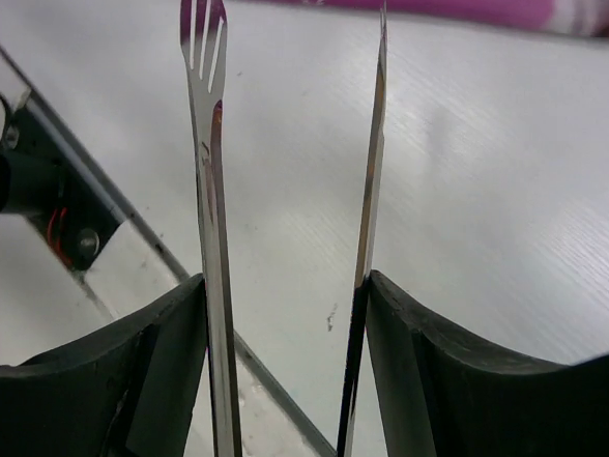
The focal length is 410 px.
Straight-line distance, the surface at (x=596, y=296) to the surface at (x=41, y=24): 56.4 cm.
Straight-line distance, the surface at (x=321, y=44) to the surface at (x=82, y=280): 33.6 cm.
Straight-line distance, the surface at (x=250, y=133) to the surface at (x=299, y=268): 12.0 cm.
